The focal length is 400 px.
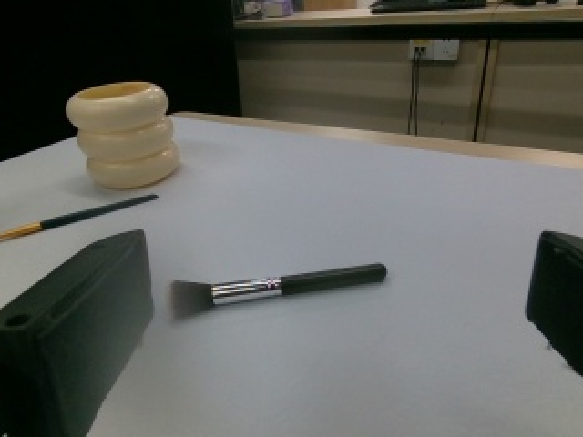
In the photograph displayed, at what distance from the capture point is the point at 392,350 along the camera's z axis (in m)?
0.223

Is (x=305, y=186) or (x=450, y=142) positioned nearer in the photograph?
(x=305, y=186)

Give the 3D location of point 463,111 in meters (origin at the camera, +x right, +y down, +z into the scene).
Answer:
(0.644, -0.399, 1.454)

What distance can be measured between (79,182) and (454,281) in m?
0.424

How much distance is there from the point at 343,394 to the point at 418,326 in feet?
0.215

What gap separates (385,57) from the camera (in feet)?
4.845

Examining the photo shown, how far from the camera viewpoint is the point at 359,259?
299mm

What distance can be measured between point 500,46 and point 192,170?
1.290 meters

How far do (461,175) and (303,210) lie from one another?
17.5cm

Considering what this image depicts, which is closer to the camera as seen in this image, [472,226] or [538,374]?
[538,374]

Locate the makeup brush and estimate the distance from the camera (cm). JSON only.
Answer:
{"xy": [277, 288], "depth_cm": 26.8}

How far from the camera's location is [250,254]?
317 millimetres

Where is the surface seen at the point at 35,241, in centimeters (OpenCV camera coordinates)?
(-23.0, 2.1, 36.2)

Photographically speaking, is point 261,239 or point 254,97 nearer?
point 261,239

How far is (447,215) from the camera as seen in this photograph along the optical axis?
0.342m

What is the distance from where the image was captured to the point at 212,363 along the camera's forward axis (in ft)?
0.747

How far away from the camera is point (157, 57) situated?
1193 mm

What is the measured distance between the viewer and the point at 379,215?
352 mm
